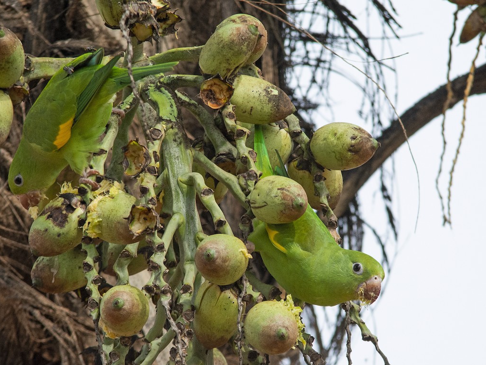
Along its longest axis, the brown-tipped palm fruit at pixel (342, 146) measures 2.3 in.
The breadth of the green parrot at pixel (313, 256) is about 2.2 in.
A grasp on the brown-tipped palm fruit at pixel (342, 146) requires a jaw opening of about 1.6 in.
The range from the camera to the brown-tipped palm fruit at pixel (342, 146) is 29.5 in.
